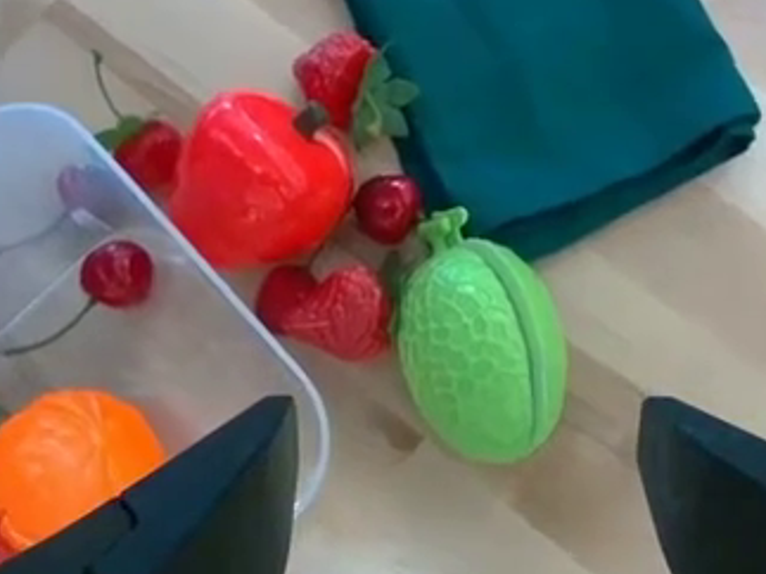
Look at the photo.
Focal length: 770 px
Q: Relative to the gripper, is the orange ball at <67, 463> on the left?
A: yes
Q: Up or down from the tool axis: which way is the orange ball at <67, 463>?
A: down
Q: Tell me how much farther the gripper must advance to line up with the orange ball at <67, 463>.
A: 9.5 cm
